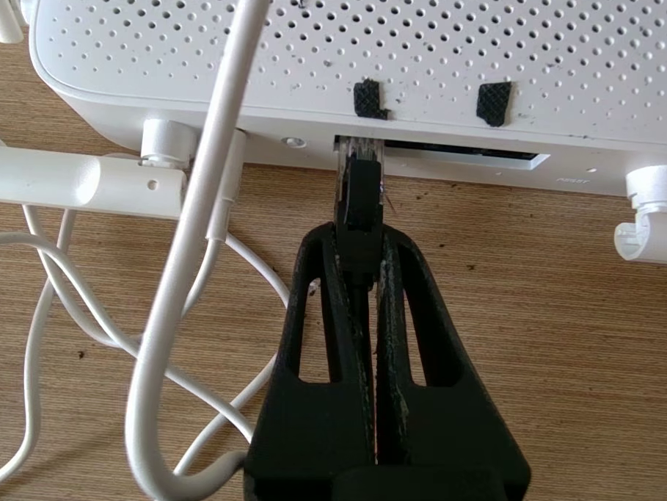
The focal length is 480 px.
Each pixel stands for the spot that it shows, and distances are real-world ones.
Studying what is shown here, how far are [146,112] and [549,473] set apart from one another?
15.9cm

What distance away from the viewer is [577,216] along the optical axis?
6.34 inches

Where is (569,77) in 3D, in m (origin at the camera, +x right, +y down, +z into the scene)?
(0.062, -0.045, 0.127)

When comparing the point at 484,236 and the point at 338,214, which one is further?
the point at 484,236

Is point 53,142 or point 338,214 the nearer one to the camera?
point 338,214

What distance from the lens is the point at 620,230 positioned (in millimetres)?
143

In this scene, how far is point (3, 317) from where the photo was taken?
0.496 feet

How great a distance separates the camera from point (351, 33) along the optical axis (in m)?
0.128

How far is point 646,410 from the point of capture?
0.150 metres

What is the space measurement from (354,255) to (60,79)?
92mm

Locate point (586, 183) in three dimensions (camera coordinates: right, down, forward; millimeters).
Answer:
(79, -21, 152)

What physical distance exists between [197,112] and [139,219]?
5.0 cm

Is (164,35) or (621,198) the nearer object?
(164,35)

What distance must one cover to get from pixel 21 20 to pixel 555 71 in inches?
6.17

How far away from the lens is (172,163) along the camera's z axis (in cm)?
13.5

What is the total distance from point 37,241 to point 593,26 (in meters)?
0.166

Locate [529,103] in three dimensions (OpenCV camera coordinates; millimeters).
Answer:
(51, -38, 126)

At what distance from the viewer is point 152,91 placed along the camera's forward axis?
4.95 inches

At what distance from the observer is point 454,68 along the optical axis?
0.416 ft

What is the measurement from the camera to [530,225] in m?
0.160

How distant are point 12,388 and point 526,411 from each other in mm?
164
